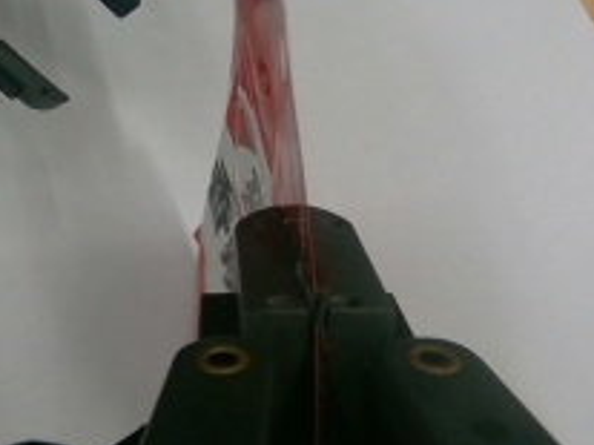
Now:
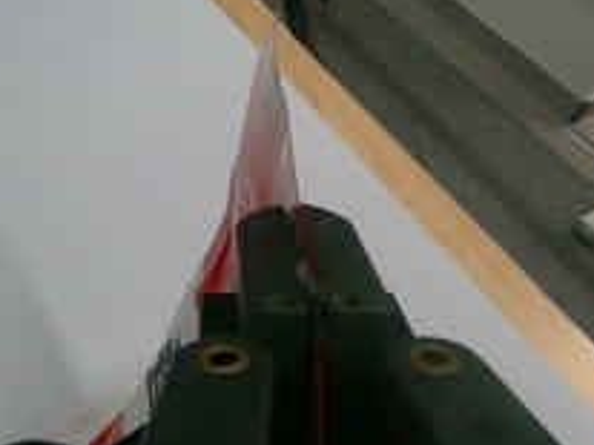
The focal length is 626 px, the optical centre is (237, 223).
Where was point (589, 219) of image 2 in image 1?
out of view
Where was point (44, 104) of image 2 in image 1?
[413, 247]
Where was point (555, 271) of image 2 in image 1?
out of view
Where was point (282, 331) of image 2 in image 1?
on the gripper
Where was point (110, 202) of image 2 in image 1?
hidden
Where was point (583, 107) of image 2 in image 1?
out of view
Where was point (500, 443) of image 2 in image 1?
on the gripper
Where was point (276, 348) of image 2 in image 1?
on the gripper
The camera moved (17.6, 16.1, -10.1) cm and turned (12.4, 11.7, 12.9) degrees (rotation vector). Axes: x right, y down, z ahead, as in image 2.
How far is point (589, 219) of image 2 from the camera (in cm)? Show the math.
Match in image 1: out of view, so can't triangulate
Depth ~ 139.4 cm
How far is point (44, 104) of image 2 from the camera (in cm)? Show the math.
Match in image 1: (413, 247)
Lens distortion: small
Corrected for the turn = (413, 247) rotated by (-12.4, -11.7, -12.9) degrees = (300, 356)
Disparity in x = 300 - 44 = 256 px
Pixels from centre = 300 - 237 = 63 px
Depth = (focal length * move right - pixels from centre * move ahead) / disparity = (626 * 17.6 - 63 * (-10.1)) / 256 = (11017.6 - (-636.3)) / 256 = 11653.9 / 256 = 45.5 cm
